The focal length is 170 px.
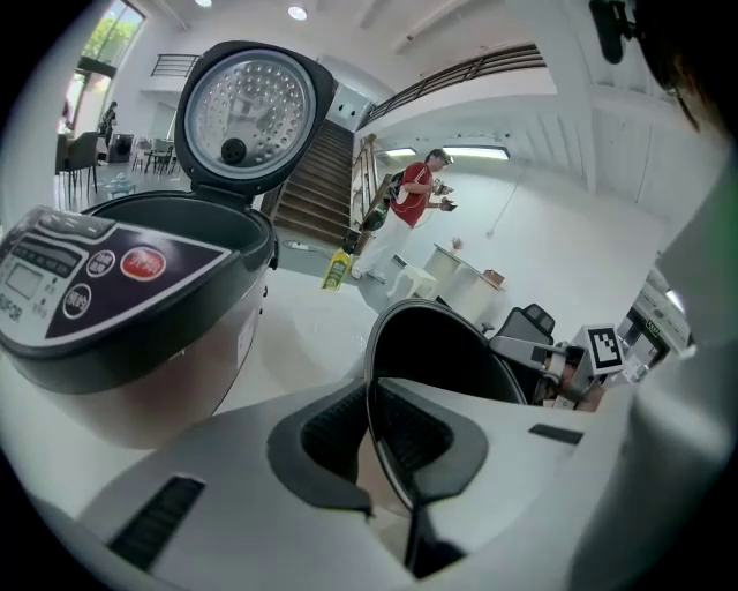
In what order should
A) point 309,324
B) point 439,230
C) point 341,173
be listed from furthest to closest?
point 341,173 > point 439,230 > point 309,324

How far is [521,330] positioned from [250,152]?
79.24 inches

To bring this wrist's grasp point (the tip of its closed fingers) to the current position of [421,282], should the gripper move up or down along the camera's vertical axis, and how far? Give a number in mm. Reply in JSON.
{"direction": "up", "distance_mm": 161}

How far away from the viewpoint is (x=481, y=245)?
215.0cm

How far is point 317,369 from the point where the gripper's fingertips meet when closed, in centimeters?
22.6

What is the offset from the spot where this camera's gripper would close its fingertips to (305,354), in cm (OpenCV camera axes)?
(-12.8, 6.4, 19.6)

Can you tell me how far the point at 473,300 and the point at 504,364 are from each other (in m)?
1.904

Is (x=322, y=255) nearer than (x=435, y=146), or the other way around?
(x=322, y=255)

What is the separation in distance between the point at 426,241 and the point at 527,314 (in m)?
2.113

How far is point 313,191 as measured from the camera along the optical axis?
2604mm

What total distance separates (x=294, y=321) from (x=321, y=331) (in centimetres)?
6.3

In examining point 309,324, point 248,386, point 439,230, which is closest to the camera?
point 248,386

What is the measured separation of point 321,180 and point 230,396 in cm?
351.6

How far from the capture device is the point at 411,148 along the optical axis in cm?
303.6

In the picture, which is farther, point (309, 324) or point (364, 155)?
point (364, 155)

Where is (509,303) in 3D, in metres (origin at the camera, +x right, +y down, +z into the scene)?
(1.699, 0.124, 1.762)

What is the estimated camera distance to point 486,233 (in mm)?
2108

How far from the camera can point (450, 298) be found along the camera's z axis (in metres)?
2.450

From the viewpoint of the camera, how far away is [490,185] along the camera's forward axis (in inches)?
81.73

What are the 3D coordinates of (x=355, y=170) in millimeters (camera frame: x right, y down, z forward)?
(-290, -2774, 3442)

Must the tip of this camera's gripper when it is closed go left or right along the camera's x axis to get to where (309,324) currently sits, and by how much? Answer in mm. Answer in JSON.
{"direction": "left", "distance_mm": 140}

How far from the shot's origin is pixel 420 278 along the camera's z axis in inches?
67.01

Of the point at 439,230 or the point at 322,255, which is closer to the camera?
the point at 322,255

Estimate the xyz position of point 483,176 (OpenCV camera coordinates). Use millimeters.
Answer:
(1848, -1877, 2170)

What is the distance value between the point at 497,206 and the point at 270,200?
9.984 feet

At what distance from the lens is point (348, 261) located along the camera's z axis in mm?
432

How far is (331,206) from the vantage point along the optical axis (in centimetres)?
274.8
